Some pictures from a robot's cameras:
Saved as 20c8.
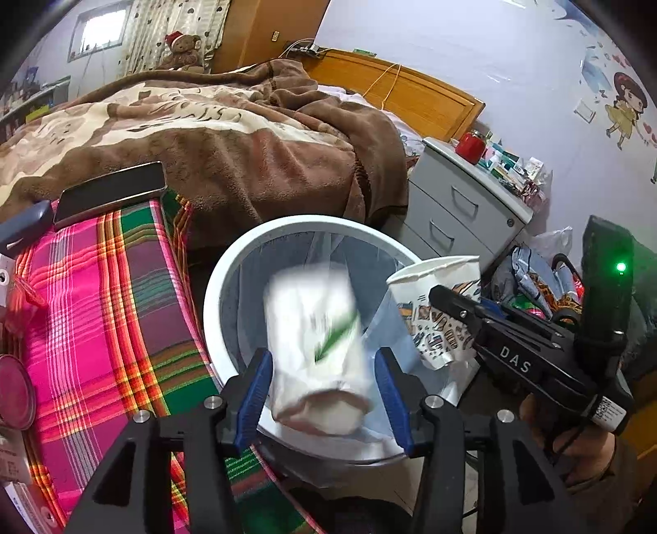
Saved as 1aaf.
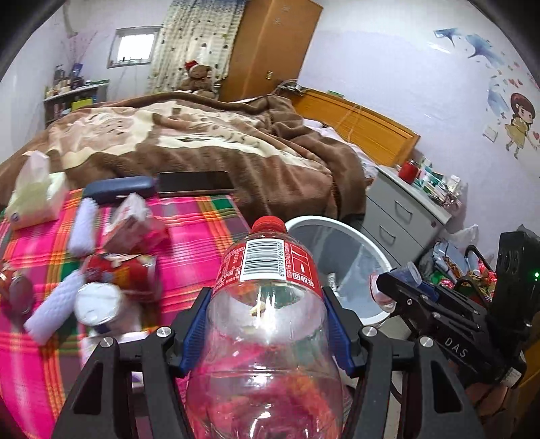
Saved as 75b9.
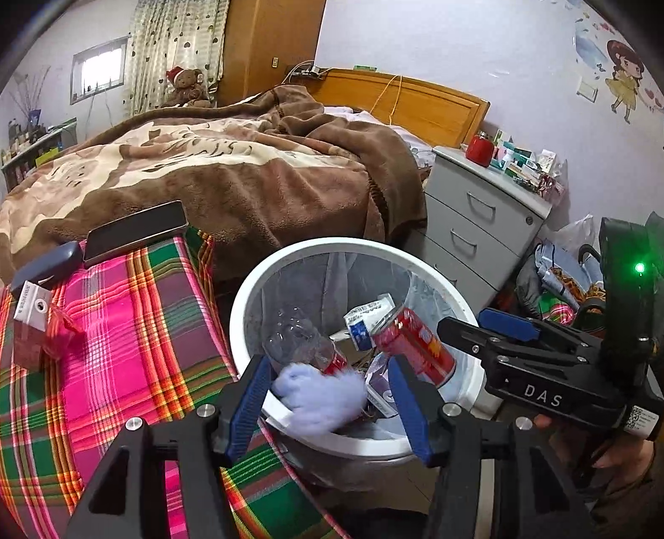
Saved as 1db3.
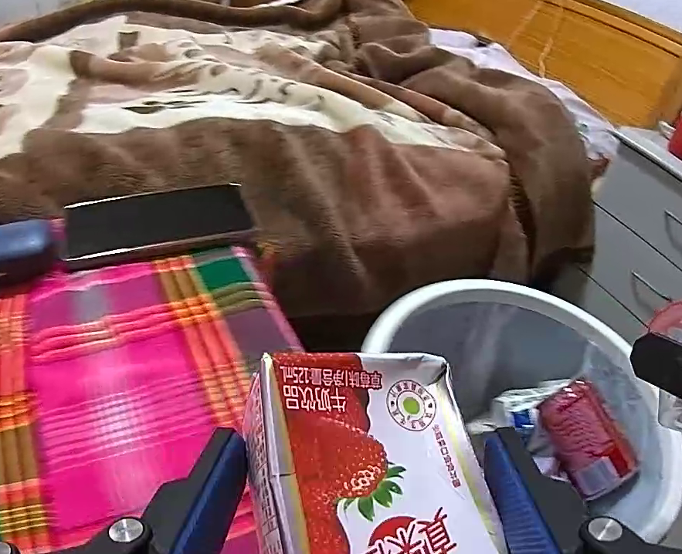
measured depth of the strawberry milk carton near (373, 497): 93 millimetres
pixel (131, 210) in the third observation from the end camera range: 201 millimetres
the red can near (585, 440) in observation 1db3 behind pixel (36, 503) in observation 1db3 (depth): 104 millimetres
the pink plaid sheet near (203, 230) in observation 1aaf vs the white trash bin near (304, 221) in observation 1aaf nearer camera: the pink plaid sheet
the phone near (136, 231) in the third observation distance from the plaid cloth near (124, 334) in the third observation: 158 millimetres
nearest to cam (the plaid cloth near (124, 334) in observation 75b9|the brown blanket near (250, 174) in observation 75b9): the plaid cloth
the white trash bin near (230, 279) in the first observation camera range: 198 millimetres
